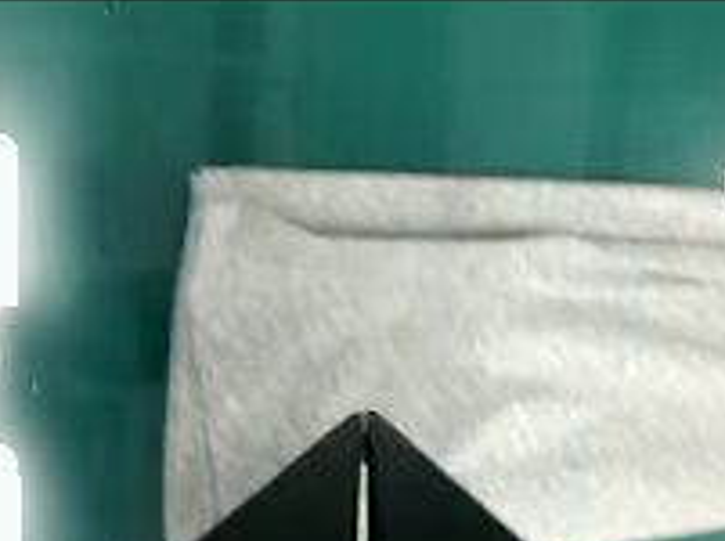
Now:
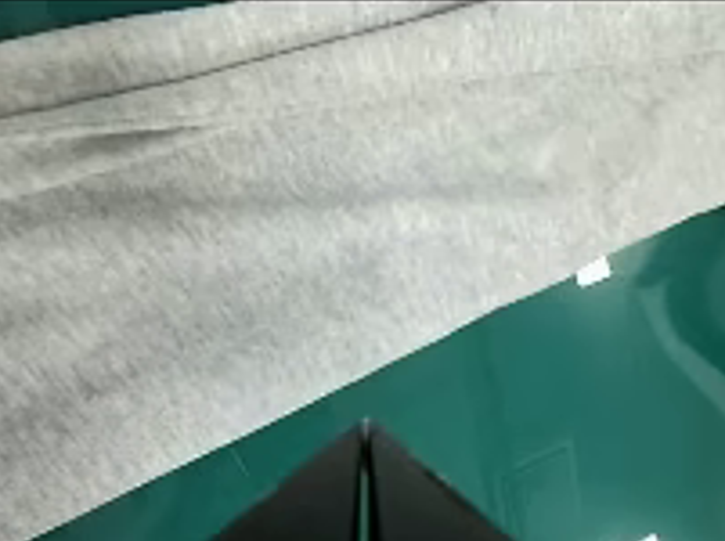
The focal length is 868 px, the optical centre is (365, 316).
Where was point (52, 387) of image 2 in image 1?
[545, 451]
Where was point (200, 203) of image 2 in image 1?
[689, 344]
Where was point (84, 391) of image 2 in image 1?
[567, 462]
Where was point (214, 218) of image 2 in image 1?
[696, 358]
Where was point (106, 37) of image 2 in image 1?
[674, 198]
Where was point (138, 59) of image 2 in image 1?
[689, 220]
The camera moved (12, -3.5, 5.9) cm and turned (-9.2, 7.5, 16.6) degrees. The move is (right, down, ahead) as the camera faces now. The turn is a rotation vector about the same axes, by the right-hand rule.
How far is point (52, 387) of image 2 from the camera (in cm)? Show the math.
Same point in image 1: (545, 451)
Lens distortion: small
Without the rotation = (545, 451) rotated by (9.2, -7.5, -16.6) degrees = (440, 272)
Shift in x = 440 − 52 = 388 px
Pixels from centre = 440 − 365 = 75 px
Depth = (focal length × move right − pixels from centre × move ahead) / shift = (868 × 12 − 75 × 5.9) / 388 = (10416 − 442.5) / 388 = 9973.5 / 388 = 25.7 cm
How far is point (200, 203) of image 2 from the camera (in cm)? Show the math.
Same point in image 1: (689, 344)
Lens distortion: small
Without the rotation = (689, 344) rotated by (9.2, -7.5, -16.6) degrees = (545, 131)
Shift in x = 545 − 200 = 345 px
Pixels from centre = 545 − 365 = 180 px
Depth = (focal length × move right − pixels from centre × move ahead) / shift = (868 × 12 − 180 × 5.9) / 345 = (10416 − 1062) / 345 = 9354 / 345 = 27.1 cm
